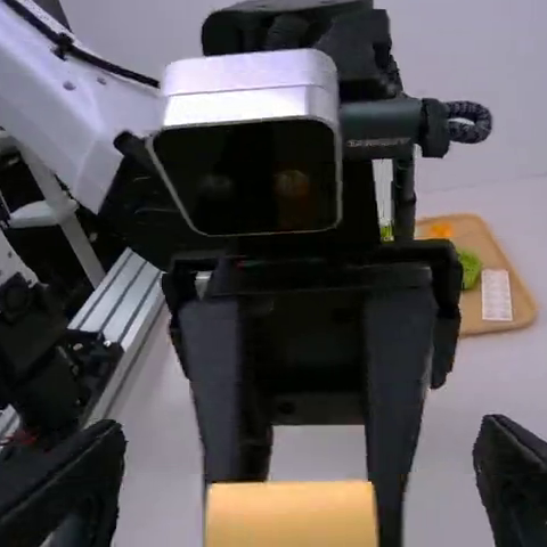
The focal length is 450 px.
Input: what's the in-plane offset to the dark cylinder located at [377, 124] from the tool tip's line
No need to be exact. Answer in a sentence.
Output: To center the dark cylinder located at [377, 124] on the tool axis, the gripper moves 19 mm right and 59 mm up.
Input: Can you tell how far the dark cylinder located at [377, 124] is from the camera? No need to be exact. Answer in a sentence.
Output: The camera is separated from the dark cylinder located at [377, 124] by 112 mm.
